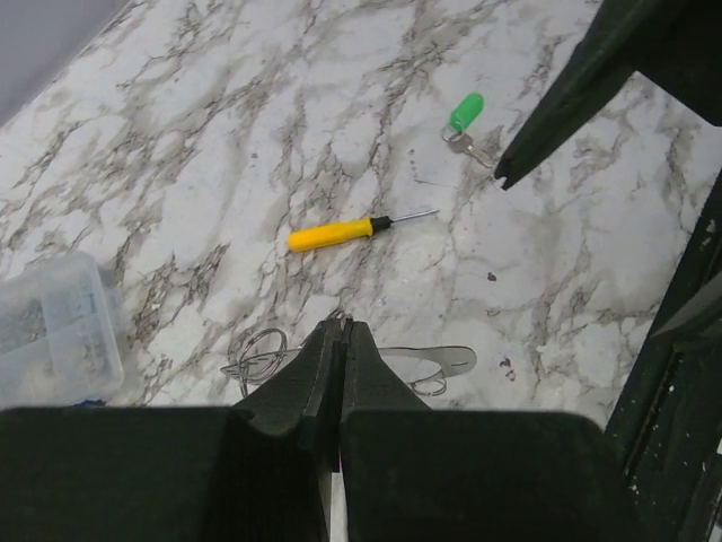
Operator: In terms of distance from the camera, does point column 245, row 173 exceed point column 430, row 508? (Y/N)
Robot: Y.
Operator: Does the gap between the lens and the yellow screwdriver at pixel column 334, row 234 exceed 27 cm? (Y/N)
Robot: Y.
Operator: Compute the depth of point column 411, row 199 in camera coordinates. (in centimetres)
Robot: 44.2
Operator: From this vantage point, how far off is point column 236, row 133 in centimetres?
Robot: 48.4
